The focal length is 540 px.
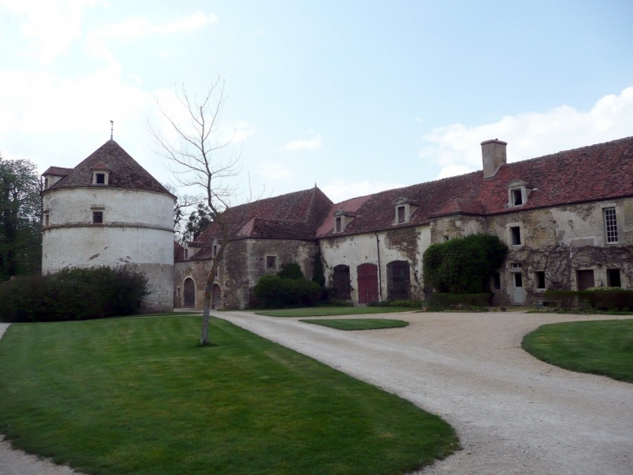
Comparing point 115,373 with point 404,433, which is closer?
point 404,433

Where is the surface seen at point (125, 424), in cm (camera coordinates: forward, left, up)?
(685, 242, -237)

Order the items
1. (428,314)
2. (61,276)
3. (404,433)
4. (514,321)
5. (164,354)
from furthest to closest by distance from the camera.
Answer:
(61,276) → (428,314) → (514,321) → (164,354) → (404,433)

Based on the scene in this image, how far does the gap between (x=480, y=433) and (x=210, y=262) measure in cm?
3530

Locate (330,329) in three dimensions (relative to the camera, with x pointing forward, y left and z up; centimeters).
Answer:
(1747, -45, -298)

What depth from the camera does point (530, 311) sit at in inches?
893

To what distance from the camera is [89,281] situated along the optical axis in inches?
1099

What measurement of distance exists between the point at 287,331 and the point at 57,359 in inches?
273

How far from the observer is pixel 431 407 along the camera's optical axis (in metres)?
7.32

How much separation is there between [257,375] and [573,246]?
20.4m

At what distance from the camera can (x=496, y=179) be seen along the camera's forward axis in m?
30.4

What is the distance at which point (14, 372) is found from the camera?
11.0 meters

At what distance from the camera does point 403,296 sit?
31.9 meters

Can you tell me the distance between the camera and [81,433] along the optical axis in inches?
257

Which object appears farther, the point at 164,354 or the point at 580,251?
the point at 580,251

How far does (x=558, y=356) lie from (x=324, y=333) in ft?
23.7

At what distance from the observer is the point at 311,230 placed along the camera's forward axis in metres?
38.4

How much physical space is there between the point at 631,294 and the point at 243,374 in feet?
55.2

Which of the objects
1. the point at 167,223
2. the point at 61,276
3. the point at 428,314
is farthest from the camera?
the point at 167,223

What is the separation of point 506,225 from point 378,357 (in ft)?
61.3

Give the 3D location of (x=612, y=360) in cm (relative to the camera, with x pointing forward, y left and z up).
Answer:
(1014, -557, -232)

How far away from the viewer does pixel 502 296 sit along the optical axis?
27820 millimetres

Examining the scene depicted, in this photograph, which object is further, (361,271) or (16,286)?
(361,271)
